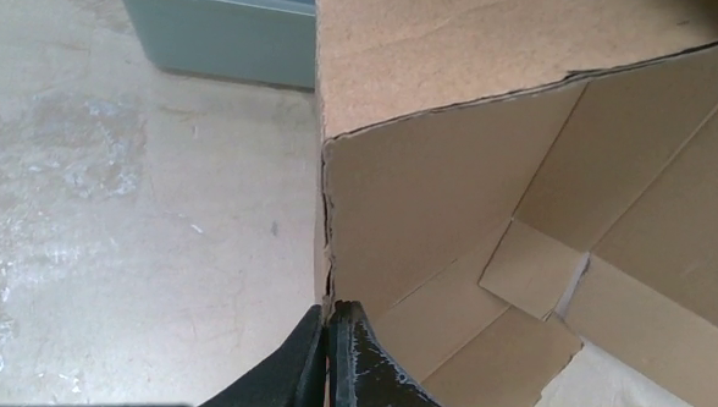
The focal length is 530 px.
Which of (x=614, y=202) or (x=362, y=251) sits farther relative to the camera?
(x=614, y=202)

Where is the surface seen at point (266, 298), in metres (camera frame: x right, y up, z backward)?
(-0.063, -0.065, -0.357)

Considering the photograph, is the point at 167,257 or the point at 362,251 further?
the point at 167,257

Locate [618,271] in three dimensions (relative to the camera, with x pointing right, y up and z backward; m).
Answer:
(0.175, -0.046, -0.347)

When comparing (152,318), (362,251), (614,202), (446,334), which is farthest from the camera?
(446,334)

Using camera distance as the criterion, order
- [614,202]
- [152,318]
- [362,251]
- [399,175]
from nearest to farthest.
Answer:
[399,175] < [362,251] < [614,202] < [152,318]

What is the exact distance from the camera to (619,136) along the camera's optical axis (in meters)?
0.281

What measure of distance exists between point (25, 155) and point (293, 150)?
18.0 centimetres

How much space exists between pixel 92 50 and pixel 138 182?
4.31 inches

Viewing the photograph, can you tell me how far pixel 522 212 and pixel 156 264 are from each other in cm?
25.0

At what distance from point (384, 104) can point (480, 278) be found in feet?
0.985

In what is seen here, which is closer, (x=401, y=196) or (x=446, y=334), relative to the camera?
(x=401, y=196)

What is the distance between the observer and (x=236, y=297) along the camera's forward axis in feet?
1.155

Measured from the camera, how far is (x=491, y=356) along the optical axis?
37.0 cm

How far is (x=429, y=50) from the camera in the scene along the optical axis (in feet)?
0.339

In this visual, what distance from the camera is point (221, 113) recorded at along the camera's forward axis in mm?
395

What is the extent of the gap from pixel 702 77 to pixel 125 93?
0.358 metres

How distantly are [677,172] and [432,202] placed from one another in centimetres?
13.2

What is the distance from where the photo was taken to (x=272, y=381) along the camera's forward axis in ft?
0.287

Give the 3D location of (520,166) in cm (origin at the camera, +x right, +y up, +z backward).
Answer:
(9.7, 2.2, -31.3)

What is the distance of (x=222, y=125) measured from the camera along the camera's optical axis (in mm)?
392

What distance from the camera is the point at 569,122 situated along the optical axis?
0.973ft

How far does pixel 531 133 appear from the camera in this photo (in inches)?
11.24
